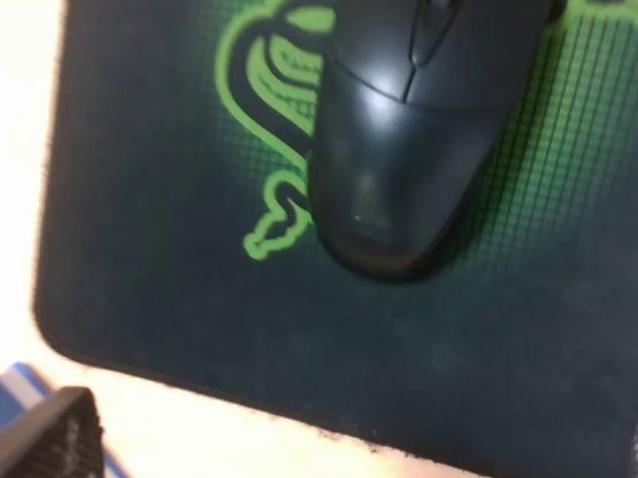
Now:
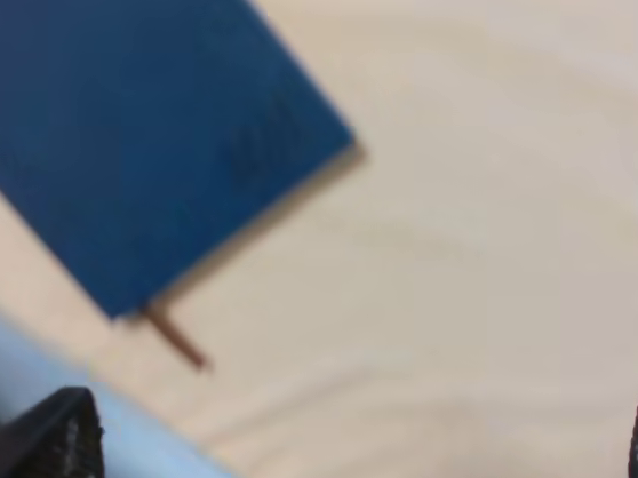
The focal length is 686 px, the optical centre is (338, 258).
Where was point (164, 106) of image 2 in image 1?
out of view
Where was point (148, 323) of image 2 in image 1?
out of view
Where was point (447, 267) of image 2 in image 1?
out of view
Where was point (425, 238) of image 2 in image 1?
out of view
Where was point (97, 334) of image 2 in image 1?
out of view
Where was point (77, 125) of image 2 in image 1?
out of view
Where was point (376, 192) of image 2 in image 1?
out of view
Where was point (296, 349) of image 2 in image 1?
out of view
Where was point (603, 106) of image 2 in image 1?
out of view
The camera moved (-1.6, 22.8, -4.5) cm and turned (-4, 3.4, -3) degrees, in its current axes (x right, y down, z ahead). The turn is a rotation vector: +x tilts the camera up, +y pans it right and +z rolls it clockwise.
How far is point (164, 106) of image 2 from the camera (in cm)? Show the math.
Match in image 1: out of view, so can't triangulate
Estimated depth: about 31.5 cm
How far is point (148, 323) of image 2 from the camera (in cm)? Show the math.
Match in image 1: out of view, so can't triangulate
Estimated depth: about 35.7 cm
